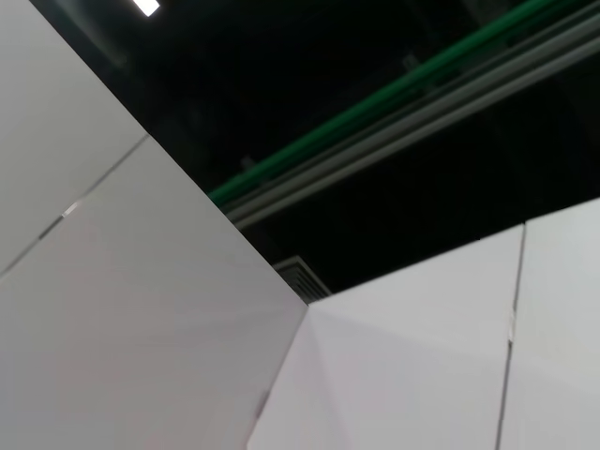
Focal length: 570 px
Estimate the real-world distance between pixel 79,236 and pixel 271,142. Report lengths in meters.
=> about 2.234 m
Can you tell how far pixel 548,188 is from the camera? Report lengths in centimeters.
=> about 247.2 cm
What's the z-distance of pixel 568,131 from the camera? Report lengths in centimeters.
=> about 231.4 cm
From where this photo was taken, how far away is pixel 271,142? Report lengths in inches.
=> about 114.2 in
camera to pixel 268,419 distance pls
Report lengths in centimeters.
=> about 83.1 cm
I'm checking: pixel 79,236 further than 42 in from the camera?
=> no
